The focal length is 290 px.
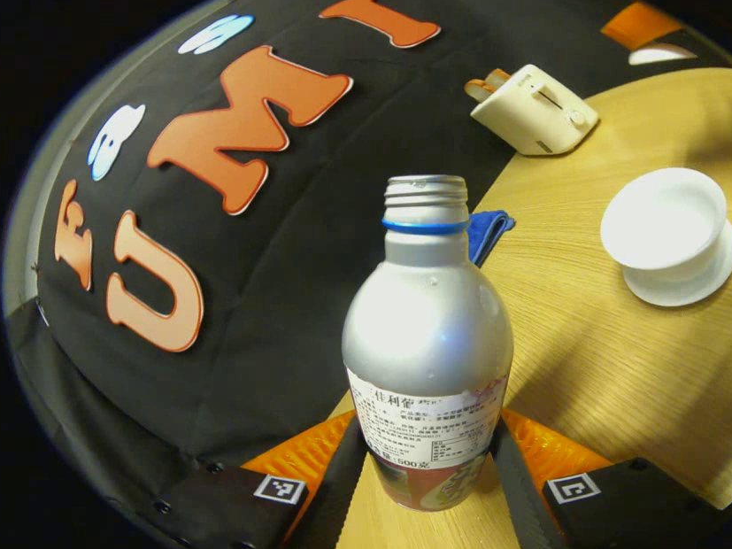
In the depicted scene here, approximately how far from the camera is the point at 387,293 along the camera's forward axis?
3.40 inches

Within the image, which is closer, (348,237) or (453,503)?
(453,503)

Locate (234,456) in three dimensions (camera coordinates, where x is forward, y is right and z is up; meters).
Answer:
(0.595, -0.425, -0.571)

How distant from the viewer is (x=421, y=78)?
1.527 feet

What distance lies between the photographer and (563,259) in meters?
0.23

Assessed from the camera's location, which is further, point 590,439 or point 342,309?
point 342,309

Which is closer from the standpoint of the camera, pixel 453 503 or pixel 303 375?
pixel 453 503

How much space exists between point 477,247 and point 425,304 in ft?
1.21

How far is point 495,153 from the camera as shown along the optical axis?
53.8 cm

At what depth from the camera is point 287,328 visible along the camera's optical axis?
1.887ft

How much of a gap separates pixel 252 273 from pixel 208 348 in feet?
0.77

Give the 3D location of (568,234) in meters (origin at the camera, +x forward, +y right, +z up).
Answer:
(0.248, 0.217, 0.055)

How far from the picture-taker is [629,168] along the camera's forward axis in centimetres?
18.7

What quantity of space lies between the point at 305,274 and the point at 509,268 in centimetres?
38.4

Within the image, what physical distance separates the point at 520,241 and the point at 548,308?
15.2cm

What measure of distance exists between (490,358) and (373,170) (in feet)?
1.76

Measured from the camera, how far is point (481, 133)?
521 millimetres

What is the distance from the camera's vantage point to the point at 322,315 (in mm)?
581

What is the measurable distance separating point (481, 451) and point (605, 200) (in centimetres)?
29.8

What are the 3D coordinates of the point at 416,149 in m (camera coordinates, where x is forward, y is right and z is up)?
(0.518, 0.090, 0.290)

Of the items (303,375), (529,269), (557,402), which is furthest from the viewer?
(303,375)

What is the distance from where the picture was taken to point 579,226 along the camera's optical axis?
23.6cm

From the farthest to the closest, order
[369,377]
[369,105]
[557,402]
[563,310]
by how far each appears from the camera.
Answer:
[369,105]
[563,310]
[557,402]
[369,377]
